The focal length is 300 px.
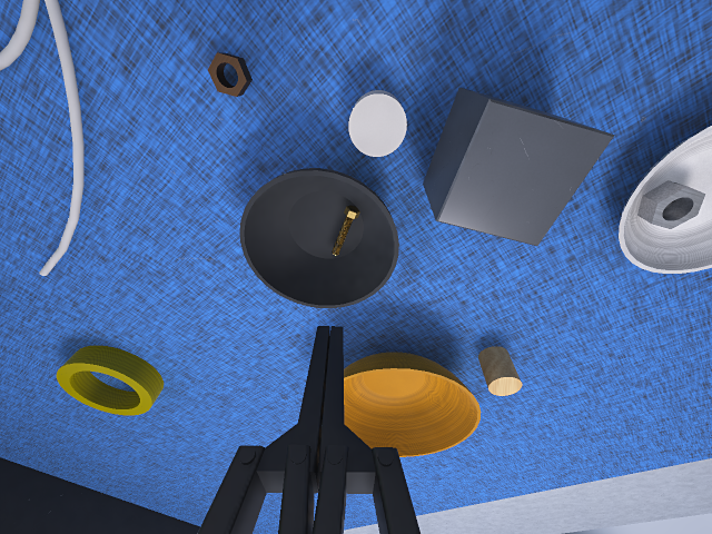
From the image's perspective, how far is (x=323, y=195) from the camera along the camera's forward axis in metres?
0.216

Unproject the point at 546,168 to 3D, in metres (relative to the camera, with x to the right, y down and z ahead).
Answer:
(0.091, -0.047, 0.143)

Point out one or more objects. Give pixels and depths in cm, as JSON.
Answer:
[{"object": "block", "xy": [507, 167], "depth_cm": 14.4}, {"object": "cylinder", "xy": [500, 371], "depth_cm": 27.9}, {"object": "bolt", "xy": [345, 228], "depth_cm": 22.0}, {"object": "bowl", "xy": [309, 233], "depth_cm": 23.5}, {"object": "cap", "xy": [377, 124], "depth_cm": 17.1}, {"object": "nut", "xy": [220, 76], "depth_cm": 17.7}]

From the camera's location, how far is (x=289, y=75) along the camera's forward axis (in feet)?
0.586

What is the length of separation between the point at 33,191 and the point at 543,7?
0.362m

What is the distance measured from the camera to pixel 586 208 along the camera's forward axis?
215mm

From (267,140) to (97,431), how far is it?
1.766 feet

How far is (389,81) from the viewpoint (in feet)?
0.583

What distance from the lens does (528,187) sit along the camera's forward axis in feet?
0.488

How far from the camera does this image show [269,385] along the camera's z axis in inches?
14.29

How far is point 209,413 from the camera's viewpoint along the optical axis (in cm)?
40.9

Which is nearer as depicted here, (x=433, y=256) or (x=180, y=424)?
(x=433, y=256)

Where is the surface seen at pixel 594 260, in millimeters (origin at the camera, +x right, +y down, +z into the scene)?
(189, -5, 239)

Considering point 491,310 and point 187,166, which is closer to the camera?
point 187,166

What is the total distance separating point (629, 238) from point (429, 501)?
0.554 metres

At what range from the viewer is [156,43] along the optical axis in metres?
0.174

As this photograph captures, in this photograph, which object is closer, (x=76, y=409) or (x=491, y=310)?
(x=491, y=310)

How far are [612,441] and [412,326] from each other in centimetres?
33.9
